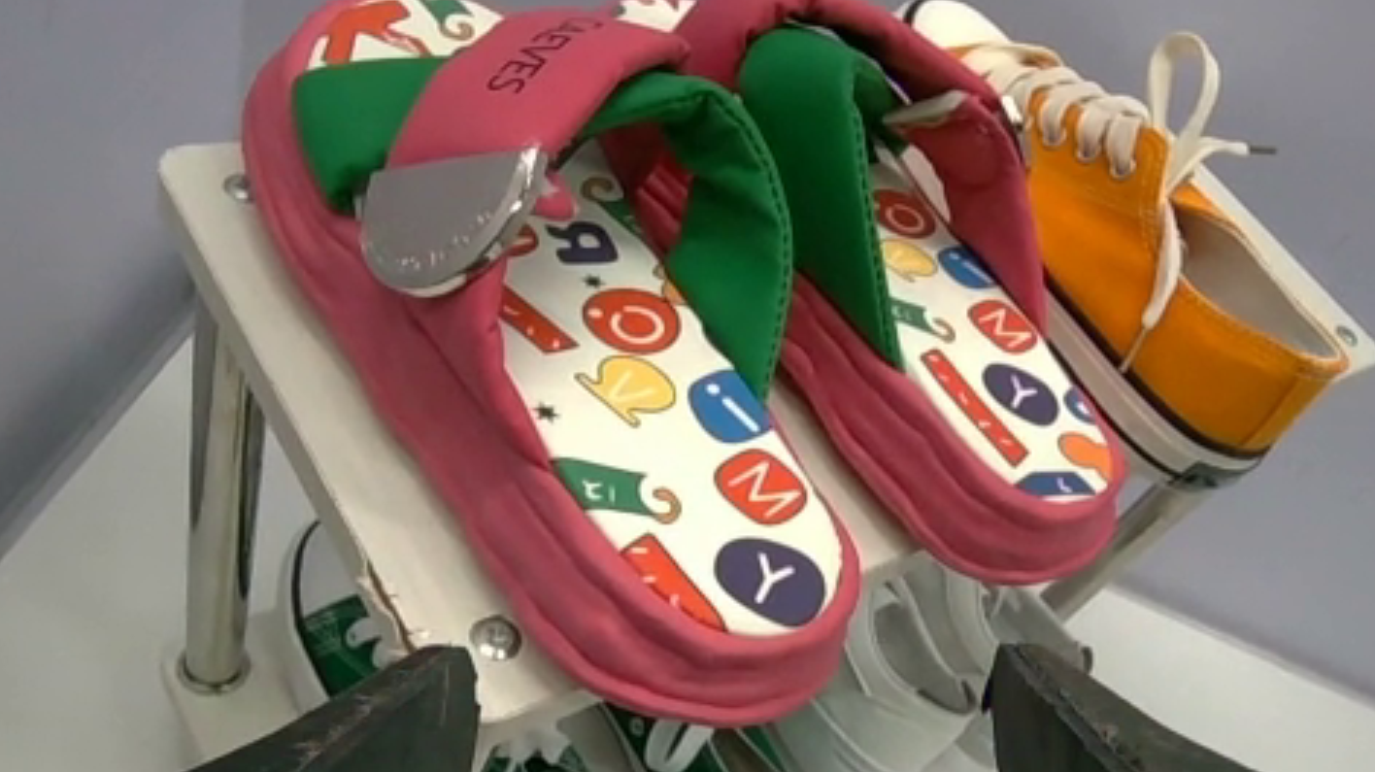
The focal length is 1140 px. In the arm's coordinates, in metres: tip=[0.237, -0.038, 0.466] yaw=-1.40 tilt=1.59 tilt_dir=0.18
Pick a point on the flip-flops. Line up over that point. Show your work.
Flip-flops: at (709, 453)
Going straight down, the gripper lands: below the picture
Gap right in the picture ≈ 0.018 m
Gap up in the picture ≈ 0.109 m
Picture right, in the arm's axes = (cos(yaw), sin(yaw)) = (cos(-1.40), sin(-1.40)) = (0.170, -0.985)
Picture up, in the arm's axes = (-sin(yaw), cos(yaw)) = (0.985, 0.170)
Move = gap right · picture right + gap up · picture up = 0.018 · (0.170, -0.985) + 0.109 · (0.985, 0.170) = (0.110, 0.001) m
Goal = tip + move = (0.237, -0.038) + (0.110, 0.001) = (0.347, -0.037) m
Length of the move = √(0.110² + 0.001²) = 0.110 m
Already lined up (within 0.02 m)? 0.110 ≥ 0.02, so no
